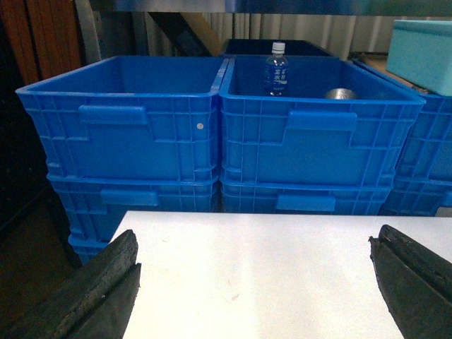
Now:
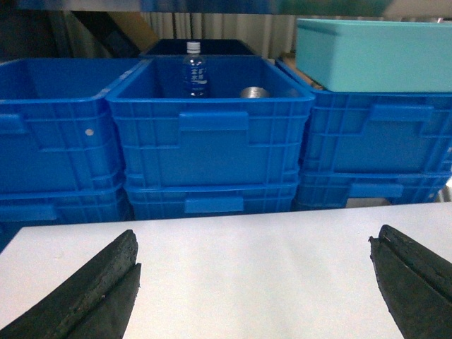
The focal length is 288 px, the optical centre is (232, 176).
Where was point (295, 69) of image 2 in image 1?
[386, 72]
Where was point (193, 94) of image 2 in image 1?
[272, 93]
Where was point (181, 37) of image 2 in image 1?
[240, 37]
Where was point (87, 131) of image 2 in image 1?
[198, 125]
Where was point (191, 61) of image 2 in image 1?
[275, 61]
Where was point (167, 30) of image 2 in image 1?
[226, 30]
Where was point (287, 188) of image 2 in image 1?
[380, 192]
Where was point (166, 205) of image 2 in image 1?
[257, 200]
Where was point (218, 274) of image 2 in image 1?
[320, 271]
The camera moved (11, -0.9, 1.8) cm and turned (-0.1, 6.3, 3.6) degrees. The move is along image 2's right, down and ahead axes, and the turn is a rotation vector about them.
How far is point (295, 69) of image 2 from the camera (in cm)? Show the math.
In image 1: (386, 72)
Lens distortion: small
Corrected for the turn = (386, 72) rotated by (0.1, -6.3, -3.6) degrees = (341, 68)
Shift in x = 341 − 295 = 46 px
Pixels from centre = 341 − 232 = 109 px
Depth = (focal length × move right − pixels from centre × move ahead) / shift = (288 × 11 − 109 × 1.8) / 46 = (3168 − 196.2) / 46 = 2971.8 / 46 = 64.6 cm
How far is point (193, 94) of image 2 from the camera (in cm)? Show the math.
In image 1: (272, 93)
Lens distortion: small
Corrected for the turn = (272, 93) rotated by (0.1, -6.3, -3.6) degrees = (235, 92)
Shift in x = 235 − 193 = 42 px
Pixels from centre = 235 − 232 = 3 px
Depth = (focal length × move right − pixels from centre × move ahead) / shift = (288 × 11 − 3 × 1.8) / 42 = (3168 − 5.4) / 42 = 3162.6 / 42 = 75.3 cm
